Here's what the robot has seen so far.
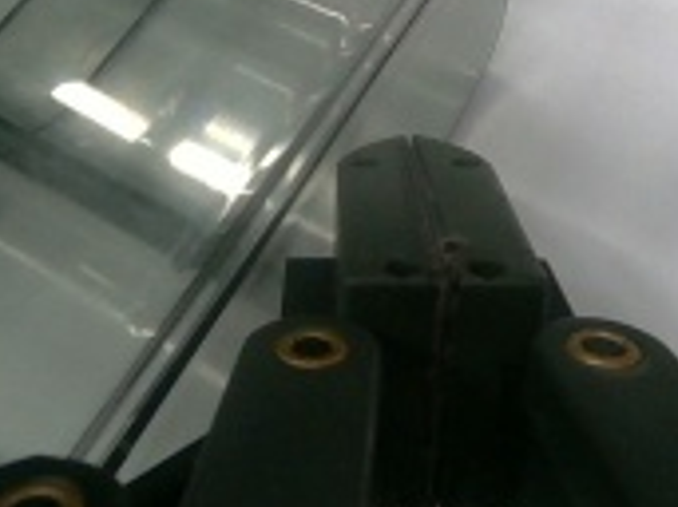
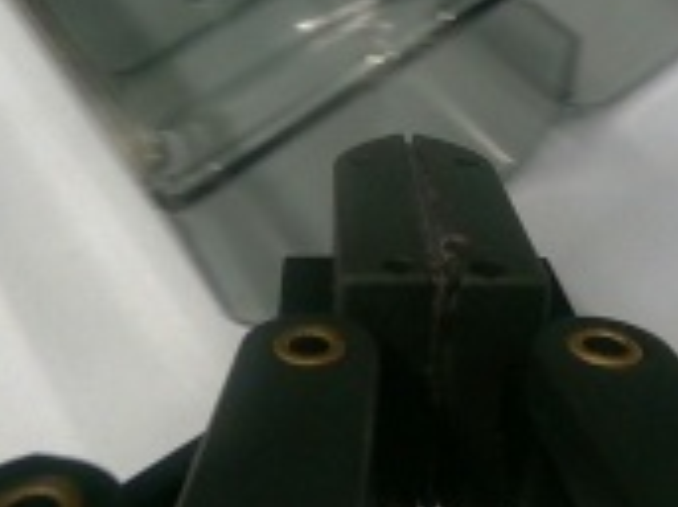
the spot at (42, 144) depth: 153 mm
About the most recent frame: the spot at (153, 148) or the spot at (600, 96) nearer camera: The spot at (153, 148)
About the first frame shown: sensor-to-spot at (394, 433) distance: 79 mm
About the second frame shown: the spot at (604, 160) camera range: 138 mm
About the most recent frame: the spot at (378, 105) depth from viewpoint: 98 mm
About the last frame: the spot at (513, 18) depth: 107 mm
